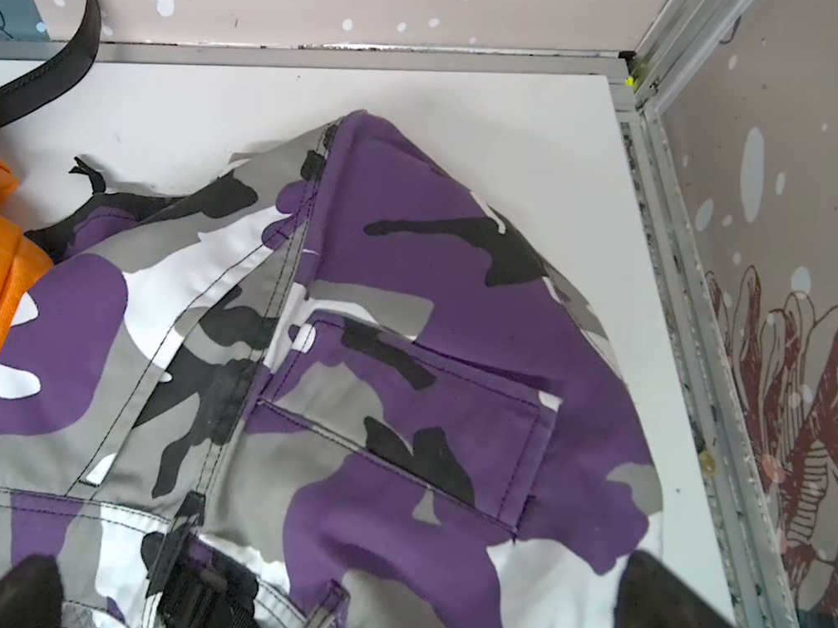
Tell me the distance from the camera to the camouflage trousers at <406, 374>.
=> 11.1 inches
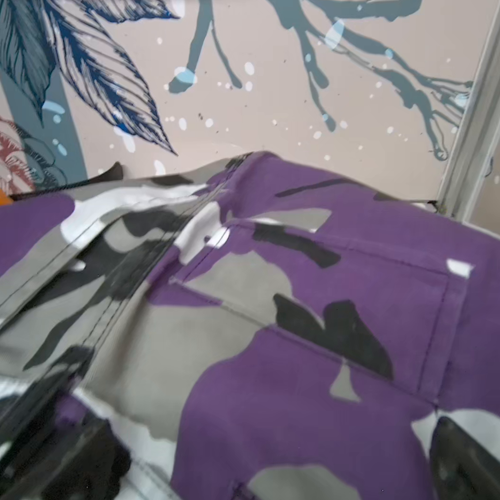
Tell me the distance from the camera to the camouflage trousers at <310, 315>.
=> 6.2 inches
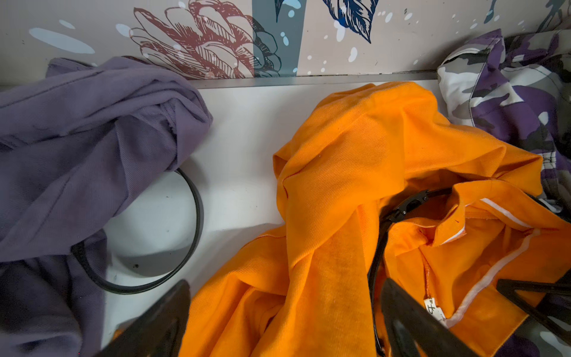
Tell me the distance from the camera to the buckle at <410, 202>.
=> 9.9 inches
